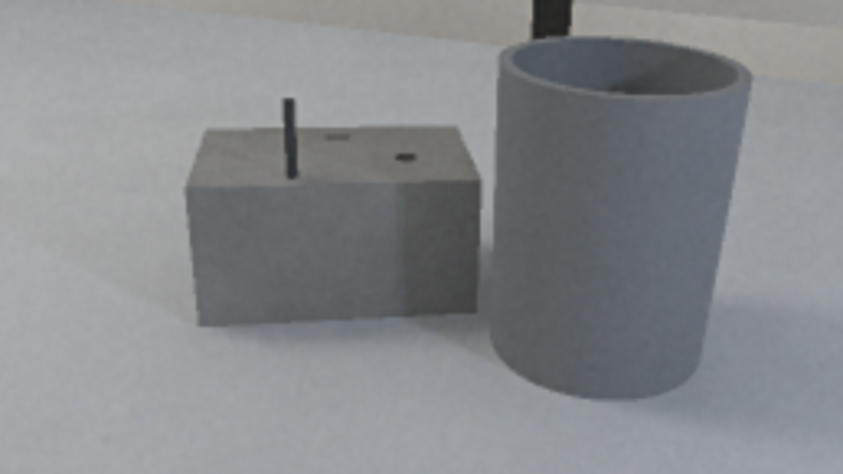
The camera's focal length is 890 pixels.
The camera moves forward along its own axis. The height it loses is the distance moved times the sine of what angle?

Approximately 25°.

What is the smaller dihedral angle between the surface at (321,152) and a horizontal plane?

Approximately 0°.

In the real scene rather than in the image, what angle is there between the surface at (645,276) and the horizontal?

Approximately 89°.

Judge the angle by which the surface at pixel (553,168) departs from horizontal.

Approximately 89°.

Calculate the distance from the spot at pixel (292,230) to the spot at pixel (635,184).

Approximately 13 cm.

